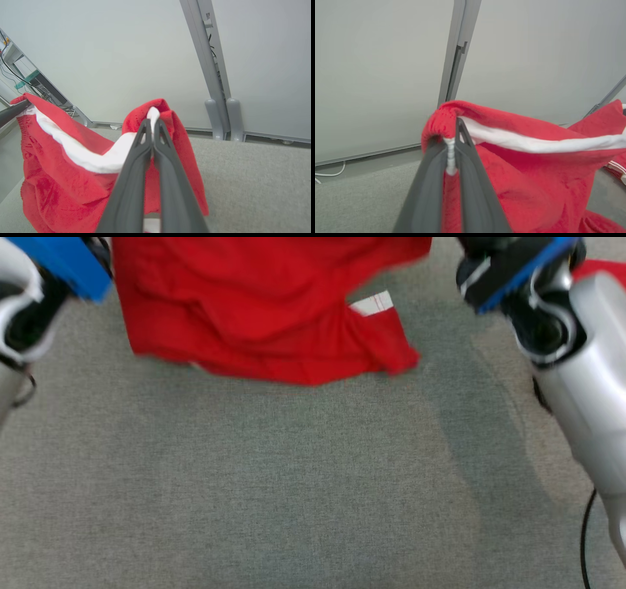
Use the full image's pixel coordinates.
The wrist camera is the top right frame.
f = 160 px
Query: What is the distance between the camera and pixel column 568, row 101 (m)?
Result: 0.897 meters
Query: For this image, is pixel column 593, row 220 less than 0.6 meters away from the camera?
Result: yes
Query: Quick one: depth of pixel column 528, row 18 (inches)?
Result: 18.6 inches
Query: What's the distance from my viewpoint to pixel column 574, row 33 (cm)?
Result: 57.9 centimeters
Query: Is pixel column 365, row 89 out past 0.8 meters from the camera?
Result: no
